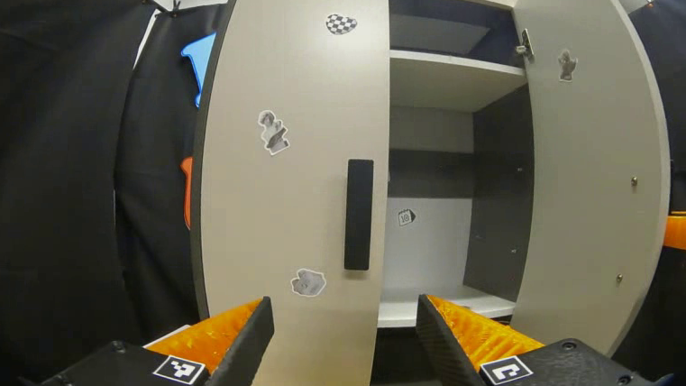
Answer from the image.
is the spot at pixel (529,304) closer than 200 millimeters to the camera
nope
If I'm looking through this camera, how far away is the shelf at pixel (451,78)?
about 41.0 centimeters
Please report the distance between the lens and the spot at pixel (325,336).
about 34.9 centimeters
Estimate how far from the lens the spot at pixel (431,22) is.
about 44.0 centimeters
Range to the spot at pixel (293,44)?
about 33.5 centimeters
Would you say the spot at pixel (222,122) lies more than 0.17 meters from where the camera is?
yep
